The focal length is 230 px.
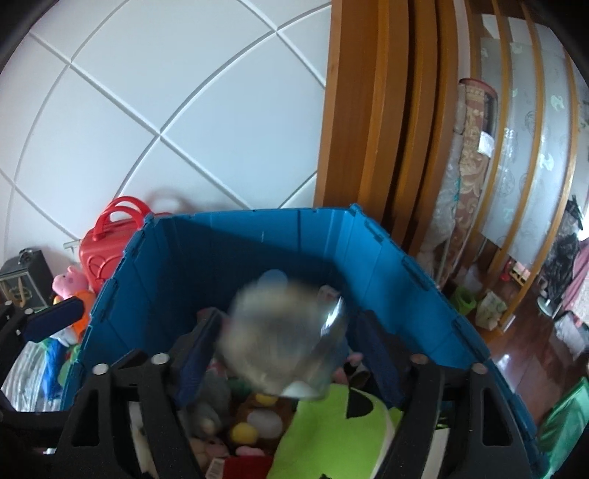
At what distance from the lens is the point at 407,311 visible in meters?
0.269

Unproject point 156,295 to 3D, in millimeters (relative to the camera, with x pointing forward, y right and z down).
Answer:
(312, -212, 70)

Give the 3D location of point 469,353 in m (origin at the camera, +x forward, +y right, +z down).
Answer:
(0.162, 0.186, 0.106)

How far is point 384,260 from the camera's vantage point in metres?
0.324

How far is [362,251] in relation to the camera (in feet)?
1.269

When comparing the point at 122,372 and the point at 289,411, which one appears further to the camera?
the point at 289,411

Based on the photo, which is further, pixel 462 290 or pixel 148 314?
pixel 462 290

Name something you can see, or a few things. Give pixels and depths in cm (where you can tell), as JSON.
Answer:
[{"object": "green plush", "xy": [331, 430], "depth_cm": 12.9}, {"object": "tape roll", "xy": [279, 338]}]

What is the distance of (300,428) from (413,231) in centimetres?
81.4

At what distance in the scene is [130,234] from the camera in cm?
42.8

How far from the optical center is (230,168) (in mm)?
578

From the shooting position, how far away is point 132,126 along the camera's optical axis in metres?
0.411

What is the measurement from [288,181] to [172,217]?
0.385 m

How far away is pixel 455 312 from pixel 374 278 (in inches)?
6.34

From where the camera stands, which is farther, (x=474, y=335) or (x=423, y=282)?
(x=423, y=282)

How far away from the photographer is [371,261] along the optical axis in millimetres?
358

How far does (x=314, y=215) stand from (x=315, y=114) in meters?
0.354

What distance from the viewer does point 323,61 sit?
18.72 inches
